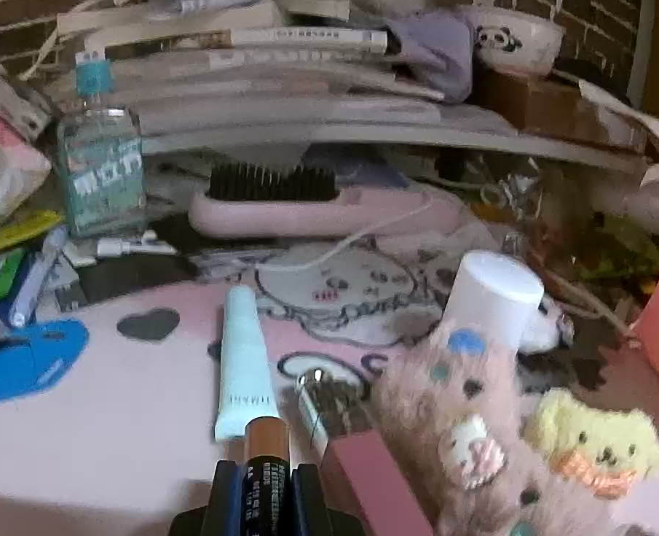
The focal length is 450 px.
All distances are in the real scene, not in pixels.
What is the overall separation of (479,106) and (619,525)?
1.260 feet

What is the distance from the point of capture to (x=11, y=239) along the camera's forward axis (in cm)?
21.3

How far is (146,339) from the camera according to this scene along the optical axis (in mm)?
184

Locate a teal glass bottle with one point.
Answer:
(100, 171)

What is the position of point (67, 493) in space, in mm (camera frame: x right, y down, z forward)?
(-82, 69, 110)

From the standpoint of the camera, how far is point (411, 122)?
322mm

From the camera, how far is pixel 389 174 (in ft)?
1.165

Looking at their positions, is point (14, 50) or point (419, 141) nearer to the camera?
point (419, 141)

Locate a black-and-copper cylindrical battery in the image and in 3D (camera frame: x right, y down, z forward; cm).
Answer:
(266, 496), at (-1.5, 5.8, 10.4)

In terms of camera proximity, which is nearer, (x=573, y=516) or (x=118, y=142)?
(x=573, y=516)

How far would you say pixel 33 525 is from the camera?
9.6 centimetres

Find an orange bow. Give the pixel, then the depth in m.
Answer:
(598, 474), 0.139 m

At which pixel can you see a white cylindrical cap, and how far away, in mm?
(491, 298), 174 mm

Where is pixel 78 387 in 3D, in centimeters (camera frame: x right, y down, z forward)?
(-9.8, 4.4, 15.1)

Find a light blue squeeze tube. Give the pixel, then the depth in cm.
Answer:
(245, 369), 16.5 cm

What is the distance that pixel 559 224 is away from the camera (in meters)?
0.403

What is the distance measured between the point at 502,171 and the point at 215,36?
262mm

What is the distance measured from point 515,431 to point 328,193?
0.198 meters

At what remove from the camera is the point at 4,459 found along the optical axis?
11.3 centimetres

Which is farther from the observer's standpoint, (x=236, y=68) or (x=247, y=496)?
(x=236, y=68)

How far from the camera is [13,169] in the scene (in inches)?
8.05

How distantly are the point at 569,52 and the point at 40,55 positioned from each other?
2.618 feet

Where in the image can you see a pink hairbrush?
(316, 208)
